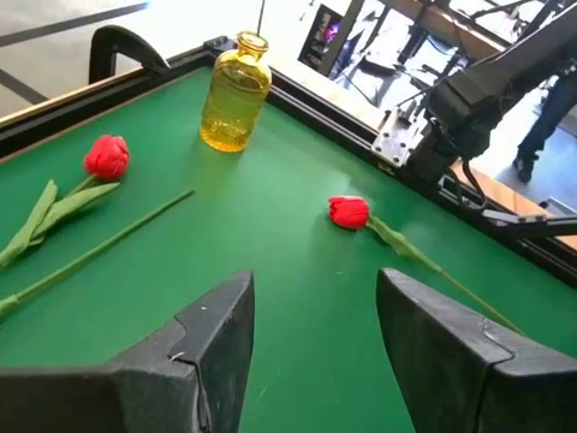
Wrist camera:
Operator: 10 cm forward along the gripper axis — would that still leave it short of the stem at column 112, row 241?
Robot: Yes.
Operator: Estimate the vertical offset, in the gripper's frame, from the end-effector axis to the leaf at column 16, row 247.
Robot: Down 6.0 cm.
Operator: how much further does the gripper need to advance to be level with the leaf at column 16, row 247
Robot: 16.3 cm.
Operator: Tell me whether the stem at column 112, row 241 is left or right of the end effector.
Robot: Left.
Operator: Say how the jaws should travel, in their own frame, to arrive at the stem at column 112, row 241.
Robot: Left 15.2 cm; down 7.2 cm; forward 20.3 cm.
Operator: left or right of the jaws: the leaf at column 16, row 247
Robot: Left.
